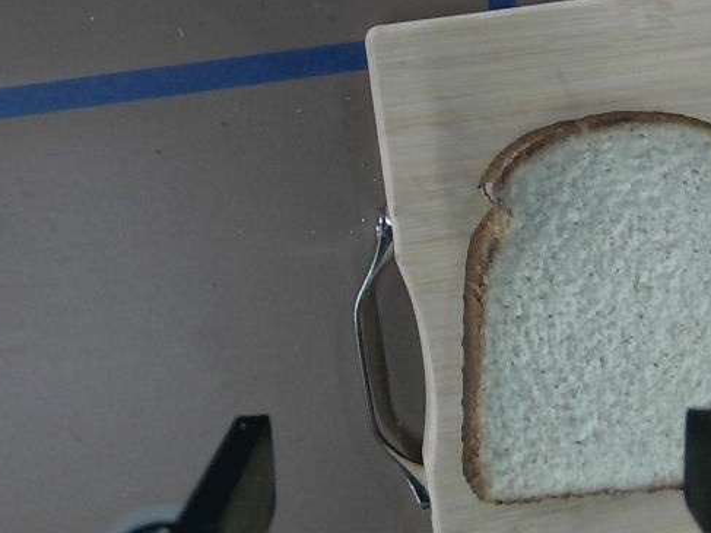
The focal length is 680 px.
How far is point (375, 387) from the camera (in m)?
0.254
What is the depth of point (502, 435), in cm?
23.4
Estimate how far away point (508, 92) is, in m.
0.226
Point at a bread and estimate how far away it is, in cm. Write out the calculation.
Location: (619, 262)
Opposite edges: (616, 113), (616, 491)
Apparent size = 491 - 113 = 378 px
True size ≈ 13.5 cm
Distance from the camera = focal length · true size / apparent size = 680 · 13.5 / 378 = 24.3 cm
